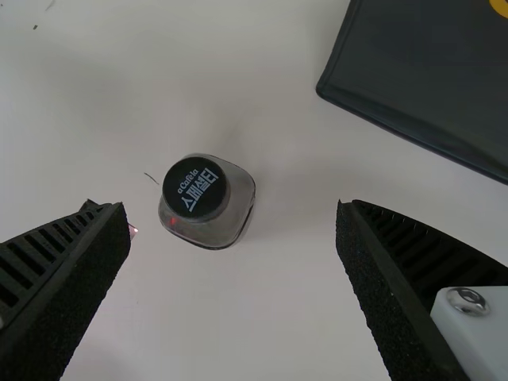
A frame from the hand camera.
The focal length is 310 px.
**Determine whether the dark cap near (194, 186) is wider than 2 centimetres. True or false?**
true

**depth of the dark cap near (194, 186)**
18.6 centimetres

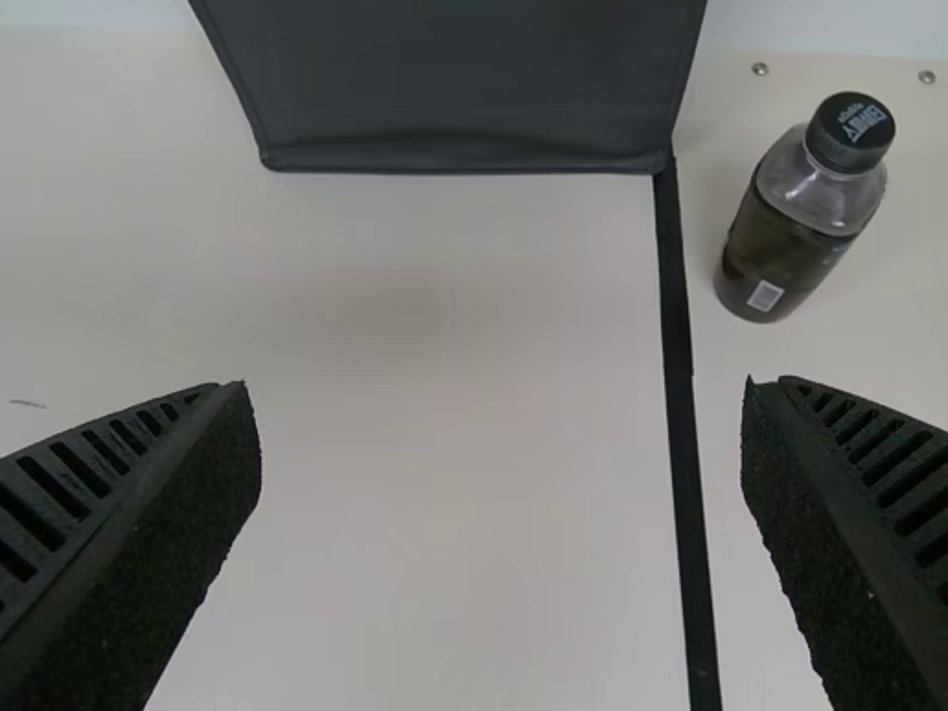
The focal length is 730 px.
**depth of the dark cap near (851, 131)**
35.0 centimetres

